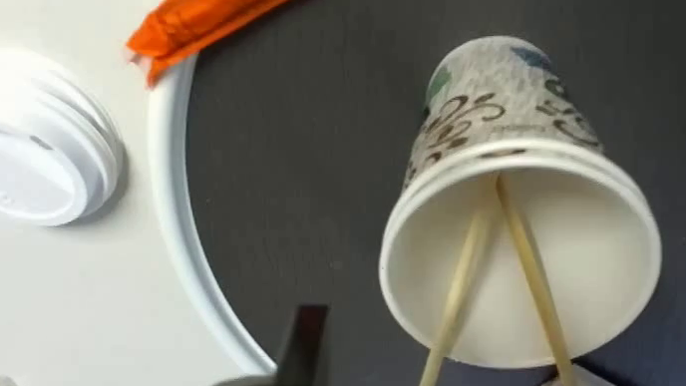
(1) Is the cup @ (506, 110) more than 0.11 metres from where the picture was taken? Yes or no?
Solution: Yes
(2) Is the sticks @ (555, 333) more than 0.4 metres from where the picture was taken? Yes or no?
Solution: No
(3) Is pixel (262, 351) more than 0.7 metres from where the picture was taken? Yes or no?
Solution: No
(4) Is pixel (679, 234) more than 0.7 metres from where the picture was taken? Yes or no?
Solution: No
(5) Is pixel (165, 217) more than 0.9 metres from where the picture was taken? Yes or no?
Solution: No
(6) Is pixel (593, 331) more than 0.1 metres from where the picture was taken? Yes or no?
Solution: Yes
